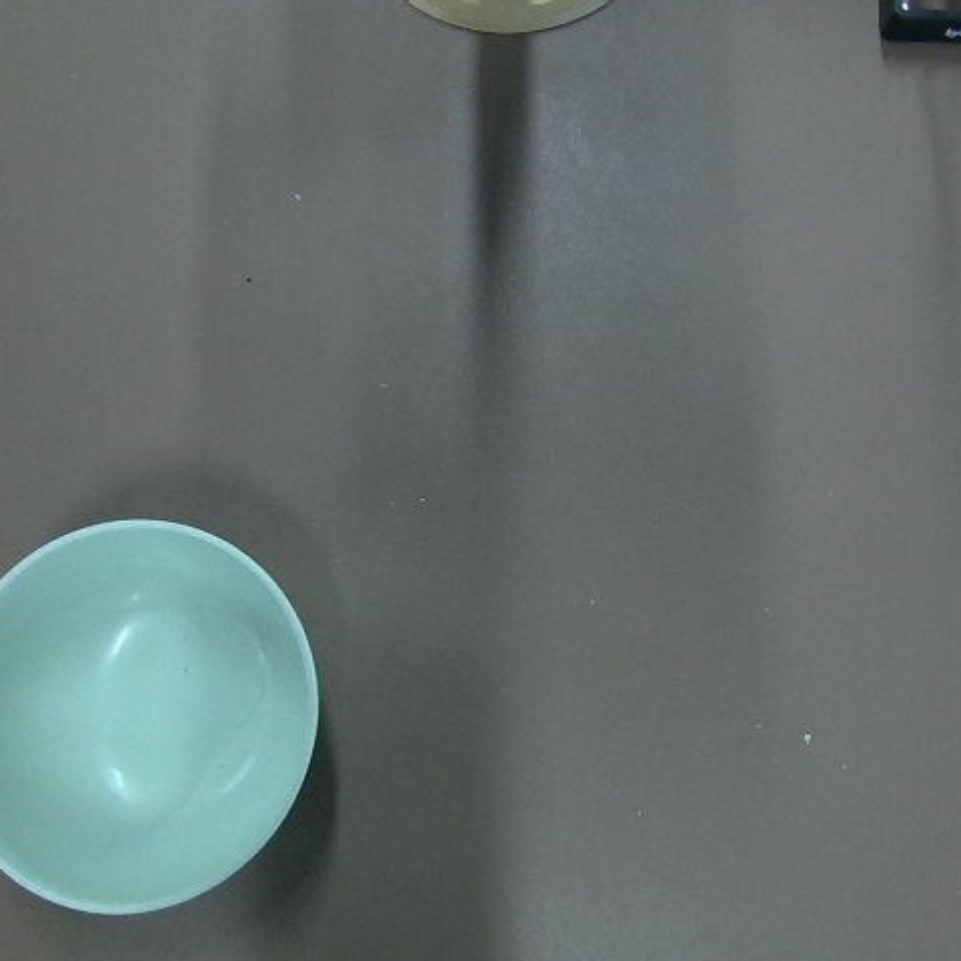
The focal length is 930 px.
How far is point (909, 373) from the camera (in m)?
0.396
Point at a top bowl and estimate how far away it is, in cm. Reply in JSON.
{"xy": [129, 715], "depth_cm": 37.4}
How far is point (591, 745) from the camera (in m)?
0.373
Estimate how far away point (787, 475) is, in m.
0.390
